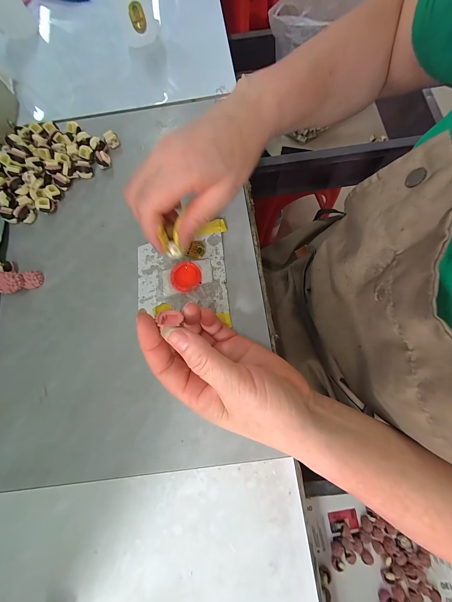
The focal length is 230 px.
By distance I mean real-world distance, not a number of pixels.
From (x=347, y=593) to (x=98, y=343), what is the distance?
0.602 m

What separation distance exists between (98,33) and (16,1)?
0.096m

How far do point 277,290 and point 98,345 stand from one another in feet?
0.837

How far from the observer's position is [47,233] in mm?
254

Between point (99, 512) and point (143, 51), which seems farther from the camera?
point (143, 51)

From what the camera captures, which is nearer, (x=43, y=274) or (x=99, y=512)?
(x=99, y=512)

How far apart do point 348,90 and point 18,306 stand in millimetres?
392

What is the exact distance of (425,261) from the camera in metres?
0.140

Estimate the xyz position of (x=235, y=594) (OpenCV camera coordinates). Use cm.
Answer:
(0.7, 22.3, 17.6)

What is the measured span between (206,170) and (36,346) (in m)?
0.228

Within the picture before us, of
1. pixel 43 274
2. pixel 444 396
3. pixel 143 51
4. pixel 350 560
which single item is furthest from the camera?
pixel 350 560

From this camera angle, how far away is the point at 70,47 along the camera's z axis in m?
0.322

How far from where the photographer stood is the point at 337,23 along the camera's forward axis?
0.670ft

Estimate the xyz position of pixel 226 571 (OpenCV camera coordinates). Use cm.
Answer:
(0.0, 21.0, 17.9)

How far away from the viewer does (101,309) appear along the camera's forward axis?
233mm

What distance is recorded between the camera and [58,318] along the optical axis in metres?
0.232

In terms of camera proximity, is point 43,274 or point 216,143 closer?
point 216,143

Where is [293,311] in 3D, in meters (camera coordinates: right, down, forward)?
(0.097, 0.015, 0.333)

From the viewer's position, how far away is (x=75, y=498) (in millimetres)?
195

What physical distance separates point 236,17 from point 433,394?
1.608 metres

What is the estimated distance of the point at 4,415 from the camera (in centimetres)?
21.3

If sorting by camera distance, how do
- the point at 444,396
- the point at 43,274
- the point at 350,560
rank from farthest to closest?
1. the point at 350,560
2. the point at 43,274
3. the point at 444,396

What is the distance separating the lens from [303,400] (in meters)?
0.167
